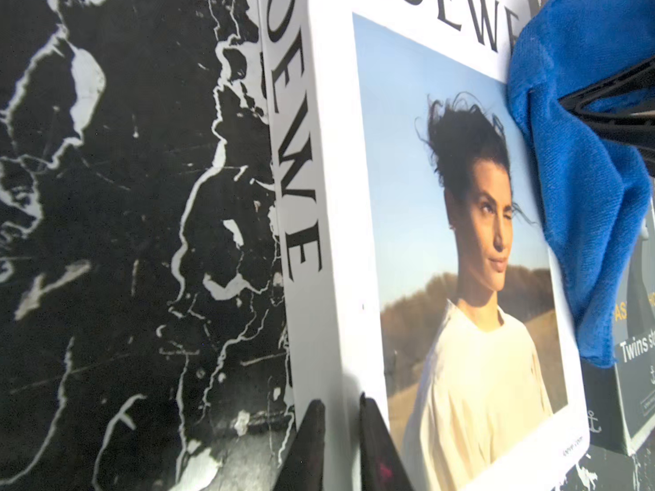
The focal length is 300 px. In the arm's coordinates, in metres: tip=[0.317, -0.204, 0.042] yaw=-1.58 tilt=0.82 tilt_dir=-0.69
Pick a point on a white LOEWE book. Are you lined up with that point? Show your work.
White LOEWE book: pixel (430, 135)
Spot straight below the gripper: (339, 412)
Error right in the image ≈ 0.049 m
Error up in the image ≈ 0.103 m
Image right, in the arm's axes = (cos(yaw), sin(yaw)) = (cos(-1.58), sin(-1.58)) = (-0.009, -1.000)
Image up, in the arm's axes = (-sin(yaw), cos(yaw)) = (1.000, -0.009)
Move = error right × image right + error up × image up = 0.049 × (-0.009, -1.000) + 0.103 × (1.000, -0.009) = (0.103, -0.050) m
Goal = tip + move = (0.317, -0.204) + (0.103, -0.050) = (0.420, -0.254) m
Distance to move = √(0.103² + (-0.050)²) = 0.114 m
Lined up (within 0.02 m)? 0.114 ≥ 0.02, so no
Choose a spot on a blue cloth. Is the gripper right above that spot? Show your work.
Blue cloth: pixel (596, 29)
Spot straight below the gripper: (339, 412)
Error right in the image ≈ 0.153 m
Error up in the image ≈ 0.177 m
Image right, in the arm's axes = (cos(yaw), sin(yaw)) = (cos(-1.58), sin(-1.58)) = (-0.009, -1.000)
Image up, in the arm's axes = (-sin(yaw), cos(yaw)) = (1.000, -0.009)
Move = error right × image right + error up × image up = 0.153 × (-0.009, -1.000) + 0.177 × (1.000, -0.009) = (0.176, -0.155) m
Goal = tip + move = (0.317, -0.204) + (0.176, -0.155) = (0.493, -0.359) m
Distance to move = √(0.176² + (-0.155)²) = 0.235 m
Lined up (within 0.02 m)? 0.235 ≥ 0.02, so no
